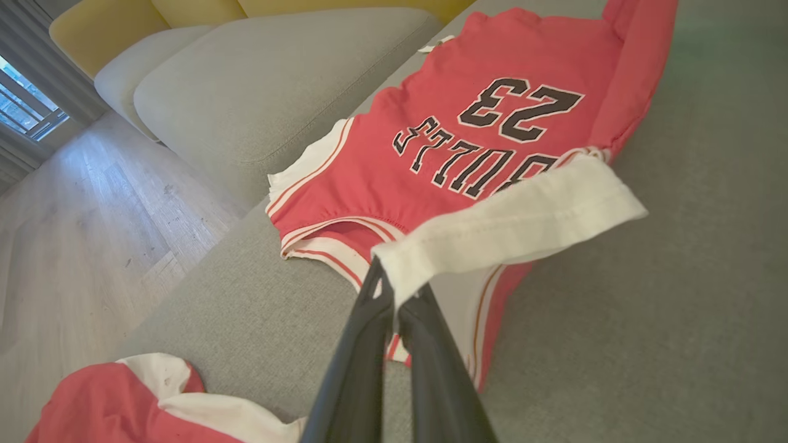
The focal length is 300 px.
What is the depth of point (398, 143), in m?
0.301
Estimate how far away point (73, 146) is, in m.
2.213
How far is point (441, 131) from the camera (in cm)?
30.0
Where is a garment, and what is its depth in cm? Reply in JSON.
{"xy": [526, 96], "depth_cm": 28.9}
